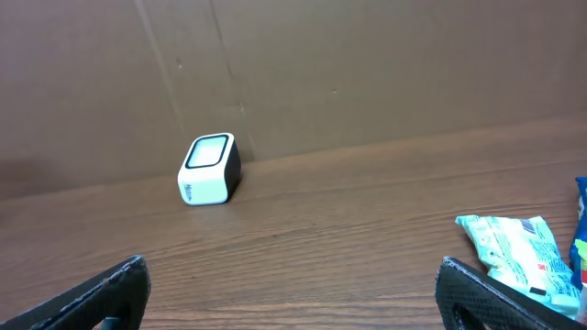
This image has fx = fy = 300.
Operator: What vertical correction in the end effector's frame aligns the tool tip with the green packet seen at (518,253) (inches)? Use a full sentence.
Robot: The TCP, moving up or down in the gripper's own frame to center on the green packet seen at (518,253), needs to go 4.2 in down.
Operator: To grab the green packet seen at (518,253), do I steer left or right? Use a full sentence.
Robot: Compared with the jaws, the green packet seen at (518,253) is off to the right.
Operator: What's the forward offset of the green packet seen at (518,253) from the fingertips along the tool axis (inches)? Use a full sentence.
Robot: The remaining forward travel before the fingers are even with the green packet seen at (518,253) is 5.2 in.
